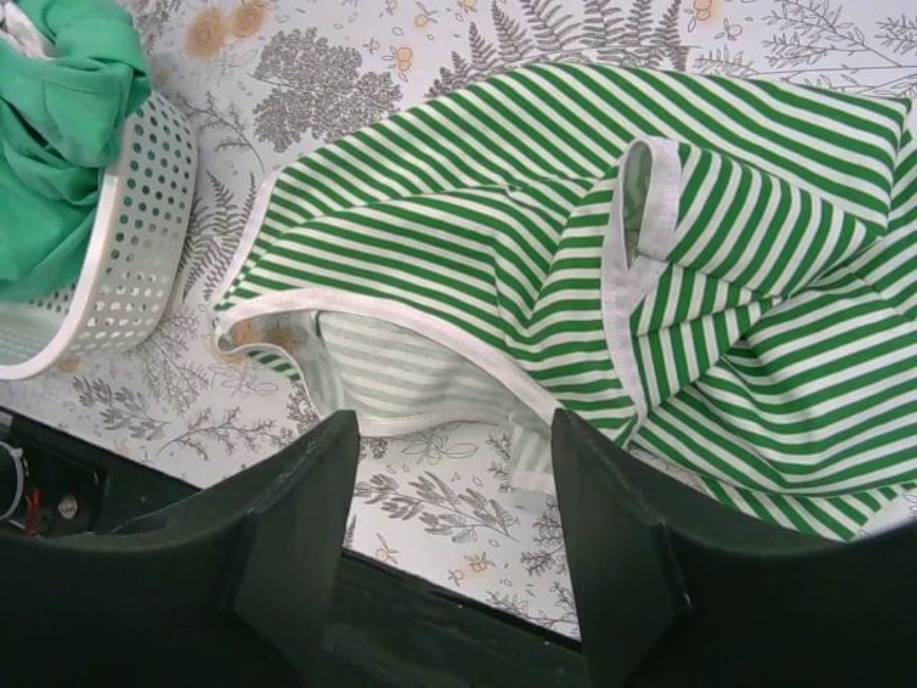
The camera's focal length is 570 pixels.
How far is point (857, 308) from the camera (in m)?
0.244
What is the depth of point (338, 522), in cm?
12.6
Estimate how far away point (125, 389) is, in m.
0.442
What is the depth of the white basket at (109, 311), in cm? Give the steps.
True size ≈ 19.1 cm
Edge pixels: (36, 374), (196, 145)
Size in pixels = √((196 - 36)² + (374 - 145)²) = 279 px
Distance = focal length · true size / size in pixels = 570 · 19.1 / 279 = 39.0 cm
